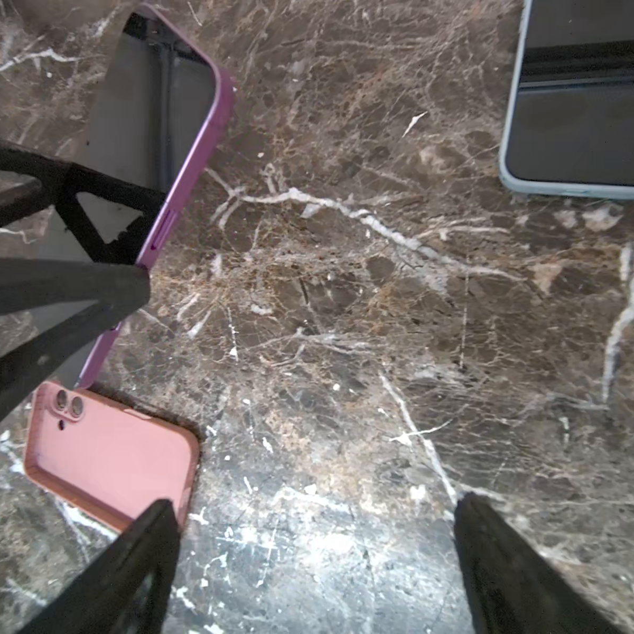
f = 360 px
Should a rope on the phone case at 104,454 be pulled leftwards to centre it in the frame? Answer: no
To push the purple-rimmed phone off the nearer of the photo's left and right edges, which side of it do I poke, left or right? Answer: right
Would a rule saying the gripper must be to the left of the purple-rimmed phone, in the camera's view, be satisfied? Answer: no
